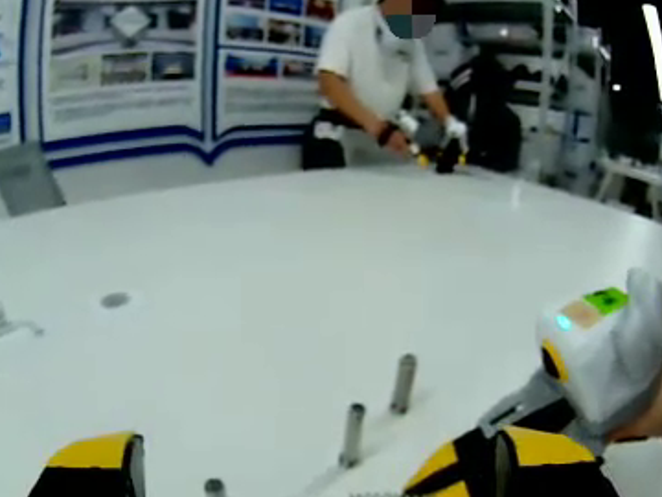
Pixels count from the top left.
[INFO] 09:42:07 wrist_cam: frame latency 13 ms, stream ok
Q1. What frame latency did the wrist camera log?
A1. 13 ms

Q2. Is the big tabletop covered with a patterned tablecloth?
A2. No, the tabletop is plain white.

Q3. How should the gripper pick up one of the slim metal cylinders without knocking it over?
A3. Grip its sides gently, lift straight up

Q4. Am I right that the surface at <582, 208> is closer to the camera than the person located at <377, 59>, or not?
A4. Yes.

Q5. Given the surface at <113, 63> and the surface at <269, 323>, return the one closer to the camera.
A5. The surface at <269, 323>.

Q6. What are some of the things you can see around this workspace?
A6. White table, metal cylinders, wall posters, shelving, handheld gripper

